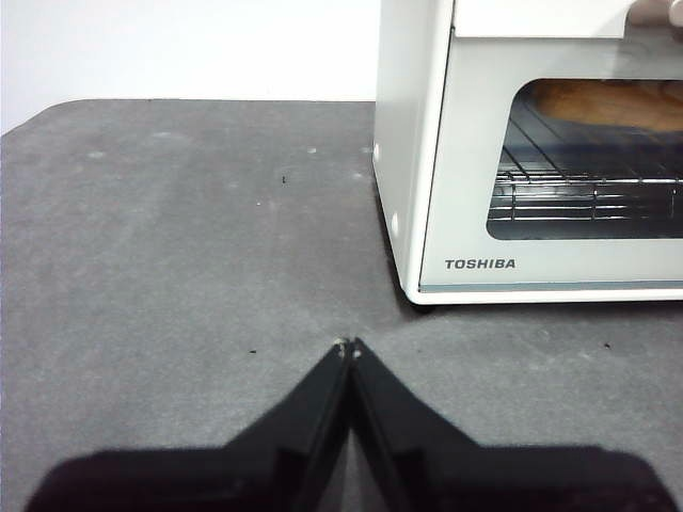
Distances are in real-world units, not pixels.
distance between the point at (378,421) and the point at (375,180): 407 millimetres
distance between the point at (519,350) and the point at (573,361): 30 millimetres
distance between the point at (590,63) and the point at (401,417): 196 millimetres
the point at (401,417) camera depth: 87 millimetres
the point at (575,341) depth estimate: 294 millimetres
camera depth of the point at (375,180): 479 millimetres
depth of the point at (573,361): 282 millimetres
nearer item, the point at (590,63) vs the point at (519,350): the point at (590,63)
